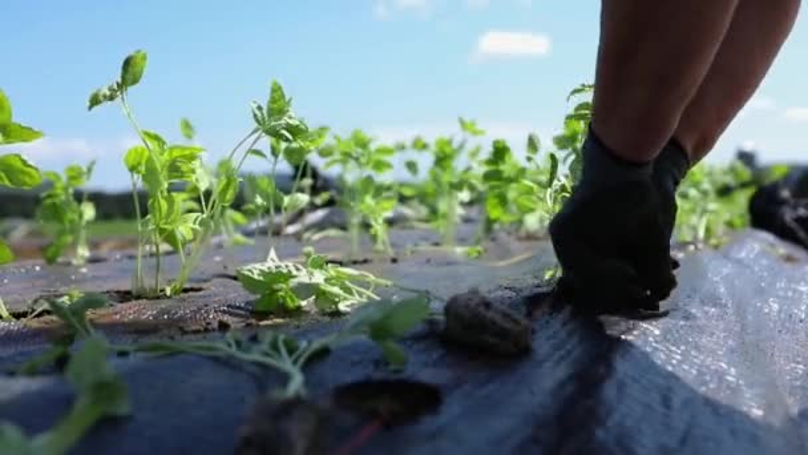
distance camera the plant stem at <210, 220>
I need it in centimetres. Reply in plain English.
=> The plant stem at <210, 220> sits about 124.6 cm away.
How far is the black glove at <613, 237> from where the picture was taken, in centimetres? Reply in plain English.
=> Looks like 103.3 cm.
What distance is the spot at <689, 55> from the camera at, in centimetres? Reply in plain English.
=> I'd say 93.6 cm.
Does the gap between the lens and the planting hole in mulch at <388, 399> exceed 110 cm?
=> no
